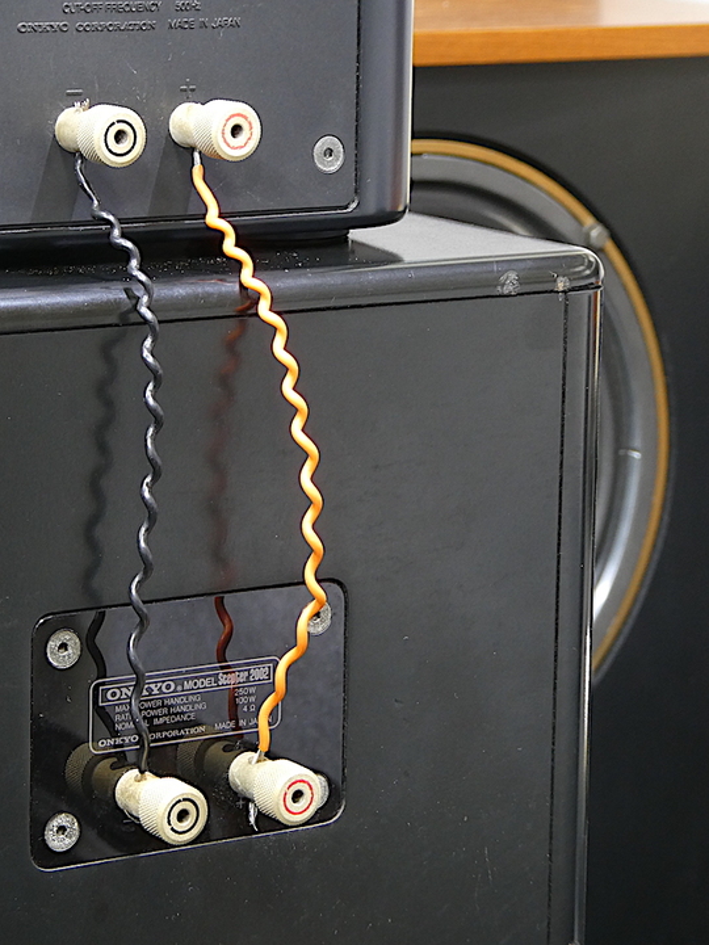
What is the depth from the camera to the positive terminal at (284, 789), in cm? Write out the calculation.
Edges: (230, 763), (320, 807)
Real span across the line of sight ≈ 3.2 cm
Span in the image = √((320 - 230)² + (807 - 763)²) = 100 px
Focal length ≈ 3270 px
Distance from the camera = focal length · real span / span in the image = 3270 · 3.2 / 100 = 104.6 cm
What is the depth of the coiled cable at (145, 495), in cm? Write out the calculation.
Edges: (83, 156), (145, 772)
Real span across the line of sight ≈ 19.3 cm
Span in the image = √((145 - 83)² + (772 - 156)²) = 619 px
Distance from the camera = focal length · real span / span in the image = 3270 · 19.3 / 619 = 102.0 cm
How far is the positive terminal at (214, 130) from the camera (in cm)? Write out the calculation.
Edges: (169, 119), (261, 136)
Real span across the line of sight ≈ 3.0 cm
Span in the image = √((261 - 169)² + (136 - 119)²) = 94 px
Distance from the camera = focal length · real span / span in the image = 3270 · 3.0 / 94 = 104.4 cm
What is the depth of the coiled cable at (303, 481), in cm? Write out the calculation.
Edges: (197, 150), (262, 756)
Real span across the line of sight ≈ 19.4 cm
Span in the image = √((262 - 197)² + (756 - 150)²) = 609 px
Distance from the camera = focal length · real span / span in the image = 3270 · 19.4 / 609 = 104.2 cm
